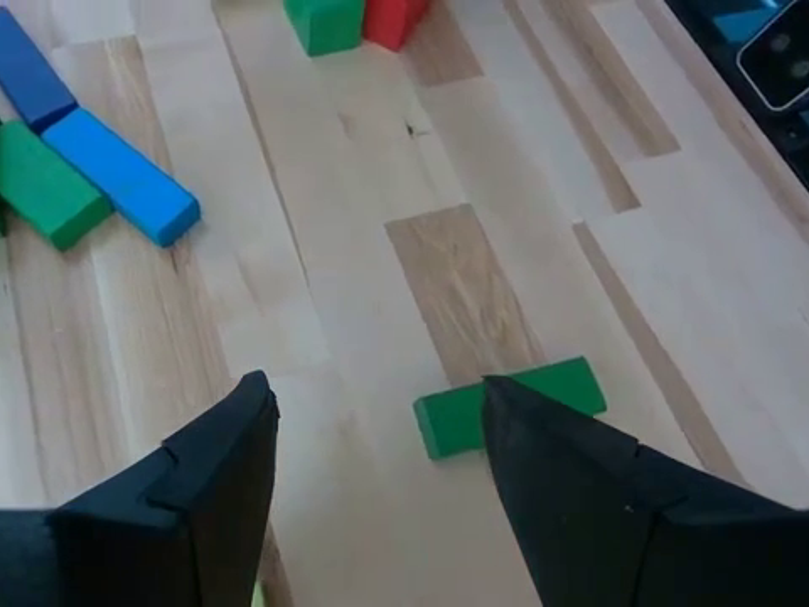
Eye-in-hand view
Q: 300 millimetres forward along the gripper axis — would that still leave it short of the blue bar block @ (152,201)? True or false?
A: False
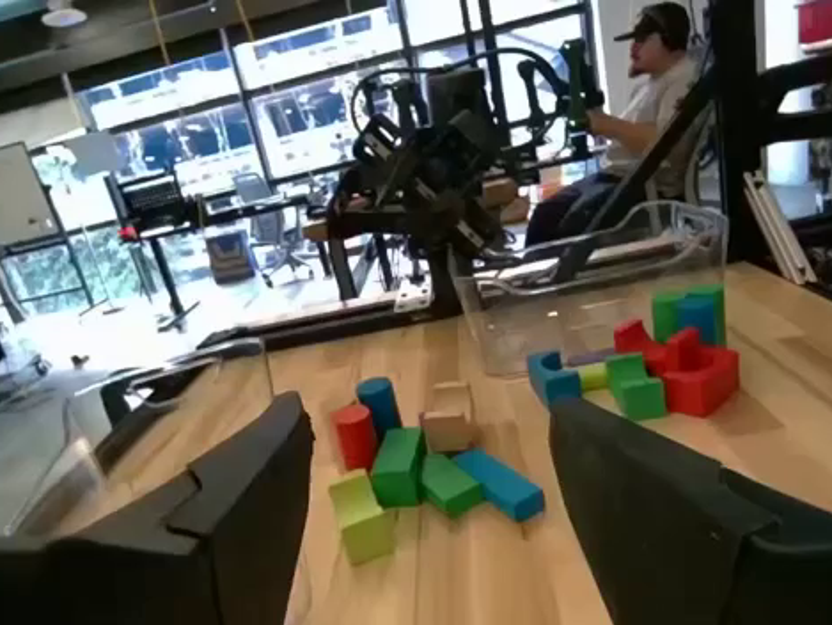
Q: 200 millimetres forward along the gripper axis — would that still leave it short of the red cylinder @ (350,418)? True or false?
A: True
